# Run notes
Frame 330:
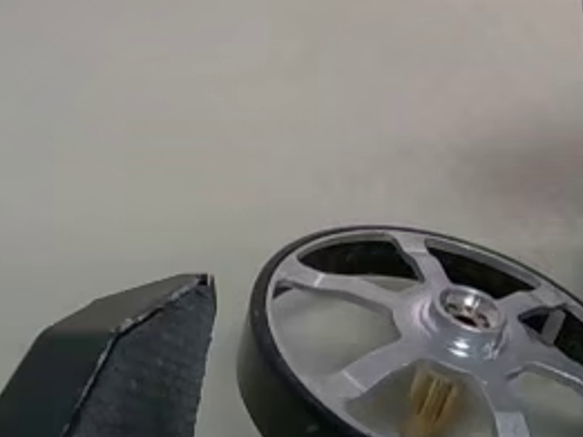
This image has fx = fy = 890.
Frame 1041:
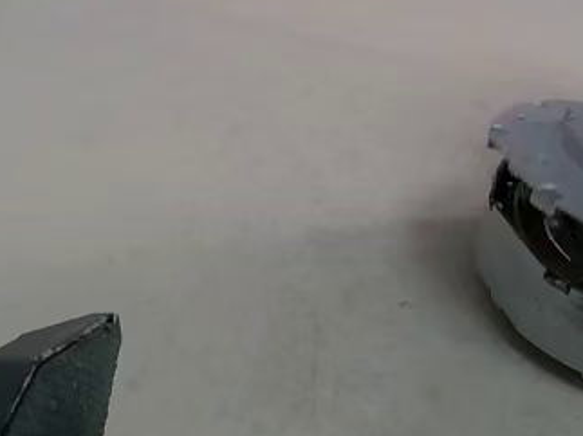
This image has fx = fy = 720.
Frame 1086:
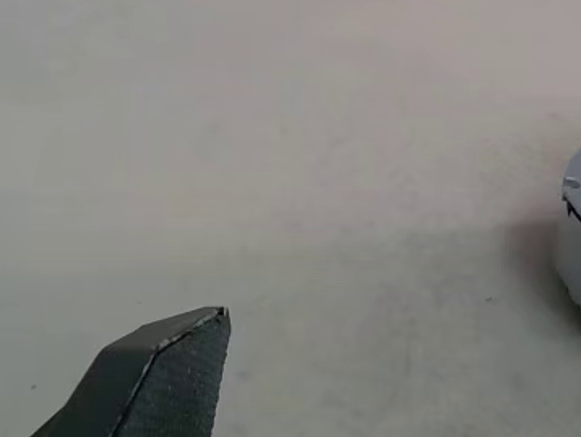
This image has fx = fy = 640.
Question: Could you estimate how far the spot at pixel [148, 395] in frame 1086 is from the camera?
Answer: 2.8in

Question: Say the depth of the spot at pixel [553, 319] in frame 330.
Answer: 7.3in

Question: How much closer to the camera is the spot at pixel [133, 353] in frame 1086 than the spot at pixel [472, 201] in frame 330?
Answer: 6.5in

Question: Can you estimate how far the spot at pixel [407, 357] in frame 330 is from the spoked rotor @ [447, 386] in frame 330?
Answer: 0.4in

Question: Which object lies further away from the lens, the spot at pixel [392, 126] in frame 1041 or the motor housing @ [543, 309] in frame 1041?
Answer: The spot at pixel [392, 126] in frame 1041

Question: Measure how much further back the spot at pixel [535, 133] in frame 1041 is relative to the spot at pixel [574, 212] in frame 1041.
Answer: 1.1in

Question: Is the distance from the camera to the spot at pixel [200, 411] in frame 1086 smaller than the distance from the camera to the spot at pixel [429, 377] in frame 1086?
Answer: Yes

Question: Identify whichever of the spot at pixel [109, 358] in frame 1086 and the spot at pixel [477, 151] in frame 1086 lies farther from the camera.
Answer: The spot at pixel [477, 151] in frame 1086

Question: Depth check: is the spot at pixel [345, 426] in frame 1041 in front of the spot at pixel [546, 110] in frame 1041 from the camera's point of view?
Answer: Yes

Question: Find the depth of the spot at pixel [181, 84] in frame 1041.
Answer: 12.2in

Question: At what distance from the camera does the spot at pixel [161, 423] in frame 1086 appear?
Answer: 2.9in

